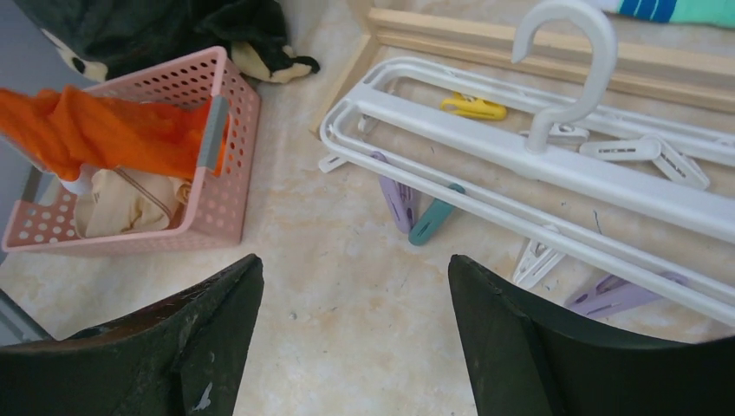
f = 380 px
The remaining forward travel before the fingers are even with the pink basket at (x=198, y=77) is 322 mm.
The Euclidean distance from the gripper fingertips to the orange cloth at (x=72, y=127) is 271 mm.
The sideways correction needed to align the end effector with the pink basket at (x=198, y=77) is 195 mm left.
